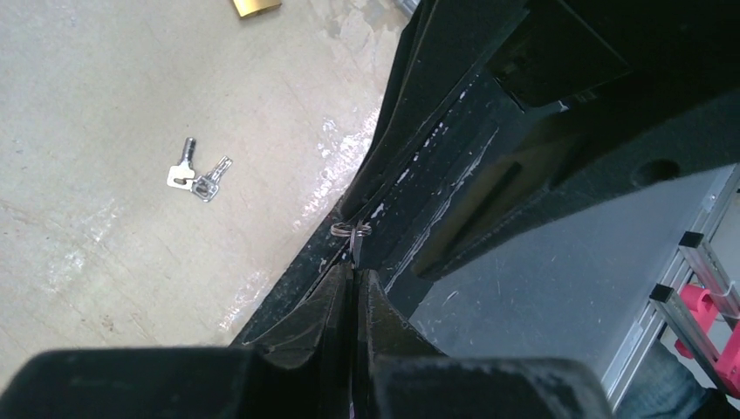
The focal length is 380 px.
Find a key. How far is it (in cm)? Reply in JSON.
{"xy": [181, 175], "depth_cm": 30.2}
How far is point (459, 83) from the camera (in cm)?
9.1
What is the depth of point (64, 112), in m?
0.264
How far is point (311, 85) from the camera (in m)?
0.339
